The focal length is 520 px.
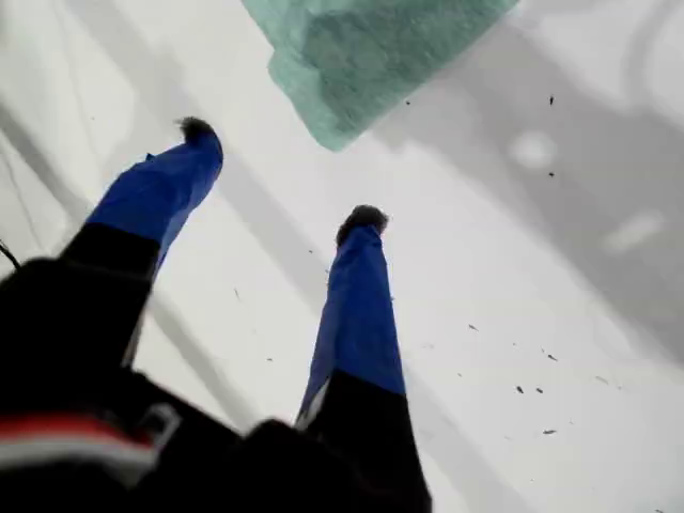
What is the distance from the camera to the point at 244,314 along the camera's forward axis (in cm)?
33.6

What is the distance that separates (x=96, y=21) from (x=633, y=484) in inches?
13.55

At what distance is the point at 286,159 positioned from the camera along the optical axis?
0.250m

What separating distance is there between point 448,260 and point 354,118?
0.241 feet

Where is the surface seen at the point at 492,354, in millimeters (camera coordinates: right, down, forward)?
(72, 46, 246)

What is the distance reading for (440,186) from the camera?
21.4 centimetres

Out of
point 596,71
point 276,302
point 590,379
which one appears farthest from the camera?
point 276,302

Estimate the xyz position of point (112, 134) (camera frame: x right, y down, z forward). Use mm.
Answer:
(-132, -72, 310)

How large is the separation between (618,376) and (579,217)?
0.242 ft

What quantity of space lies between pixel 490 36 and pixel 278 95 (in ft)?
0.317

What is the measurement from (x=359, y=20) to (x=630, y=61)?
9.2 centimetres

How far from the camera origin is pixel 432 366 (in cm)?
27.1

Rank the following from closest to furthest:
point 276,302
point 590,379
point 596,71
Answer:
1. point 596,71
2. point 590,379
3. point 276,302

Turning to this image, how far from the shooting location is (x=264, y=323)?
1.080ft

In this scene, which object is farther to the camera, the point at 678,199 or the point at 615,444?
the point at 615,444

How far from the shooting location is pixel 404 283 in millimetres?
252

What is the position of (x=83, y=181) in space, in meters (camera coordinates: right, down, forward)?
(-0.170, -0.051, 0.352)

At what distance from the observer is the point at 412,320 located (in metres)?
0.262

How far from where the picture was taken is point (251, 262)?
12.01 inches

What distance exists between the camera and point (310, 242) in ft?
0.886

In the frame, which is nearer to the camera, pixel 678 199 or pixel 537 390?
pixel 678 199

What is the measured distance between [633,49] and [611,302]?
0.303 ft

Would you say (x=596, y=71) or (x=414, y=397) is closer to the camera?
(x=596, y=71)
